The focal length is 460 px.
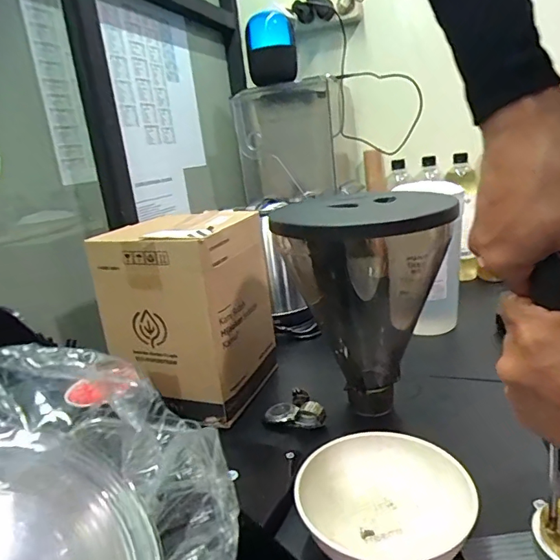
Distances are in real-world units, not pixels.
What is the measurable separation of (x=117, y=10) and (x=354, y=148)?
0.60m

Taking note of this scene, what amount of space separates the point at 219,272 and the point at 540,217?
0.36 meters

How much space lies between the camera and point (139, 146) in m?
0.79

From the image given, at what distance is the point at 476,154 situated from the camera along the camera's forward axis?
1.02 m

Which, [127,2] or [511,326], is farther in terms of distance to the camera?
[127,2]

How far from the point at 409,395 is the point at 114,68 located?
65.8cm

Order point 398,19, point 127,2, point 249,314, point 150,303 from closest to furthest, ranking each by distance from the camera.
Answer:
1. point 150,303
2. point 249,314
3. point 127,2
4. point 398,19

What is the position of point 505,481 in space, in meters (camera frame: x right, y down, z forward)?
(0.230, 0.206, 0.470)

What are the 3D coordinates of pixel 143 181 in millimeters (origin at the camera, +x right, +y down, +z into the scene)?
(-236, -171, 799)

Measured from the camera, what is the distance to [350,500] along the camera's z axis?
0.42 metres

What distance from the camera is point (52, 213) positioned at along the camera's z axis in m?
0.98

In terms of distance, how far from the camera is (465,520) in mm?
388

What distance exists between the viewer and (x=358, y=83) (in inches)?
37.86

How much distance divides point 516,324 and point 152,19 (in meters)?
0.78

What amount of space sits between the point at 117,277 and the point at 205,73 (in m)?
0.66

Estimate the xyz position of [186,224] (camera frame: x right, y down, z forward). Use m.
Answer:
(-0.125, -0.074, 0.617)

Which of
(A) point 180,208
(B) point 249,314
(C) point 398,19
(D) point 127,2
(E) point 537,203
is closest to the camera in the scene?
(E) point 537,203

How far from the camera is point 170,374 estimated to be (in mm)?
576

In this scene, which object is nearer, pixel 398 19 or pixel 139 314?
pixel 139 314

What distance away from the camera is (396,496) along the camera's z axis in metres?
0.42

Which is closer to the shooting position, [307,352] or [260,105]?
[307,352]

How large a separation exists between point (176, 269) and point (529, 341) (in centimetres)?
36.6

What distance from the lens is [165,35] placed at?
839 millimetres
